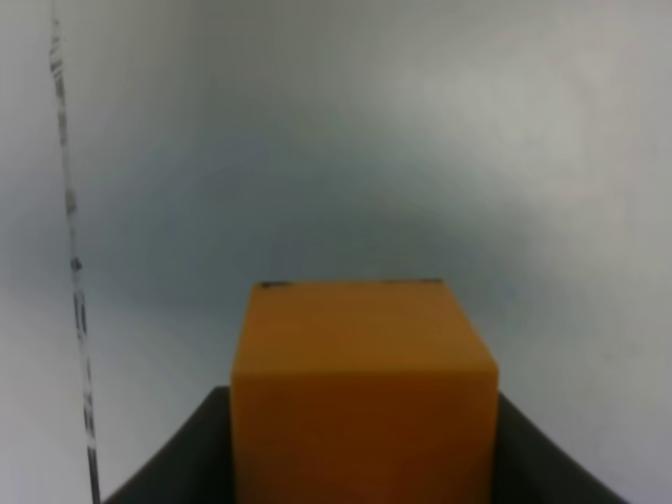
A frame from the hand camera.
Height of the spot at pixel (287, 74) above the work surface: 0.000 m
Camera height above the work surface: 0.192 m
